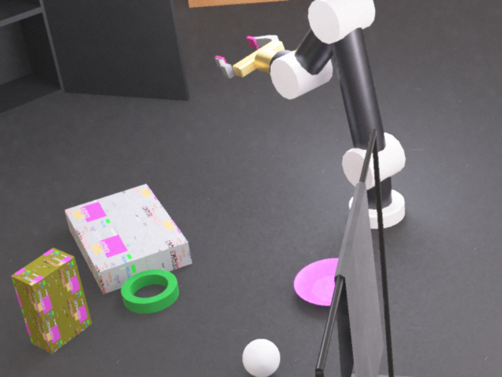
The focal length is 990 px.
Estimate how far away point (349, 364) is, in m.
1.238
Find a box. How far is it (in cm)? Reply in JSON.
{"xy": [52, 300], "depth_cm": 180.1}
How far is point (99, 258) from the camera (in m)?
1.988
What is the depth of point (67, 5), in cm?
267.9
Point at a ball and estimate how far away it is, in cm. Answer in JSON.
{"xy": [261, 358], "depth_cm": 166.9}
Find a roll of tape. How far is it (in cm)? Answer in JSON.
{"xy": [152, 301], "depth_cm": 189.2}
